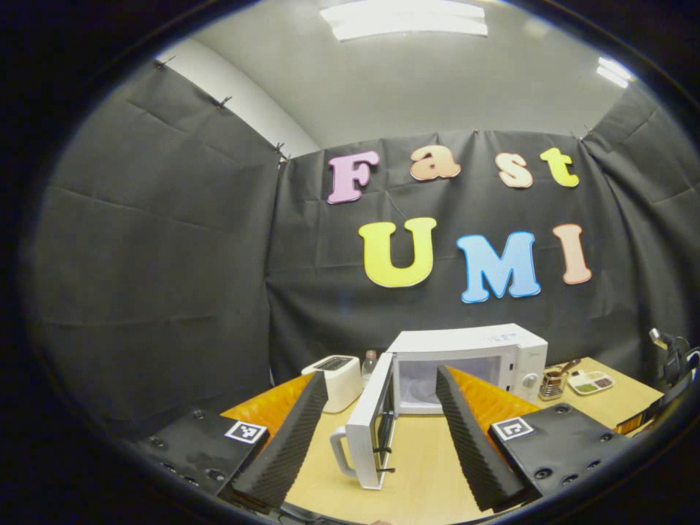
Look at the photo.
How far from the camera would you say the spot at pixel (340, 286) is?
1035 millimeters
Which is the more faraway one, the spot at pixel (328, 98) or the spot at pixel (229, 276)?
the spot at pixel (328, 98)
For this image, is the spot at pixel (429, 106) less than 3000 millimeters away from the camera?
yes
From the camera's viewpoint, is the spot at pixel (426, 122) closer in than the spot at pixel (212, 189)?
no
Estimate depth: the spot at pixel (481, 305).
834 millimeters
Please estimate how far the spot at pixel (328, 98) lies from the spot at pixel (212, 189).
2029 millimeters
Estimate the real-world distance between the spot at pixel (340, 286) and the spot at pixel (429, 106).
2362 millimeters
